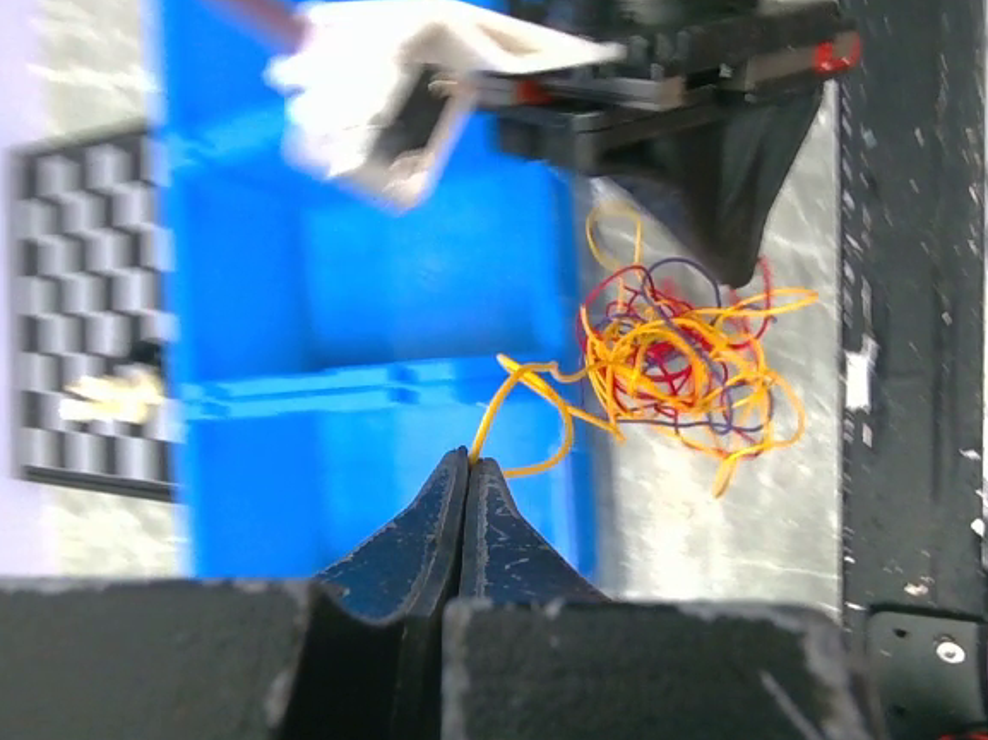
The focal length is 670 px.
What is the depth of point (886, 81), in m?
0.339
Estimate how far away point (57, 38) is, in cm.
63.4
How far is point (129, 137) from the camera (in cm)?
56.4
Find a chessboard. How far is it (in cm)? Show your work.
Position in the image: (89, 247)
Opposite edges: (90, 136), (95, 491)
Size in the image = sqrt((95 - 90)^2 + (491 - 136)^2) = 355 px
Physical size ≈ 31.5 cm
Distance = focal length * physical size / size in the image = 670 * 31.5 / 355 = 59.5 cm
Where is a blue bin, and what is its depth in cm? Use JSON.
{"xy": [345, 326], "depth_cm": 49.1}
